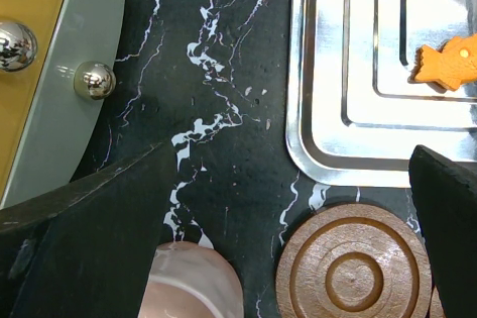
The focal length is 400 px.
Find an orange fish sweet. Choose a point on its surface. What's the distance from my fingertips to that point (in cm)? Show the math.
Where the fingertips would meet: at (290, 154), depth: about 14.9 cm
Orange fish sweet: at (465, 60), depth: about 28.6 cm
Ahead = object depth - fingertip depth = 28.6 - 14.9 = 13.7 cm
Right of the fingertips: about 12.5 cm
Down from the fingertips: about -5.1 cm
Total distance = sqrt(ahead^2 + right^2 + down^2) = sqrt(13.7^2 + 12.5^2 + (-5.1)^2) = 19.2 cm
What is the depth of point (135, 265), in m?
0.114
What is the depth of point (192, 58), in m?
0.293
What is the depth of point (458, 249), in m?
0.104
